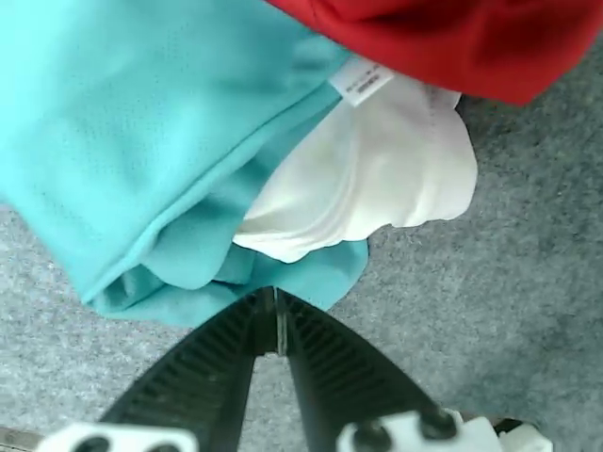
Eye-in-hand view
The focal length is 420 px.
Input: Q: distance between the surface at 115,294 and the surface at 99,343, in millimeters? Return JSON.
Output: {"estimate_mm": 122}
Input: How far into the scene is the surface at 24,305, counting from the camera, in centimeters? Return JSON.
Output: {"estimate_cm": 22.0}
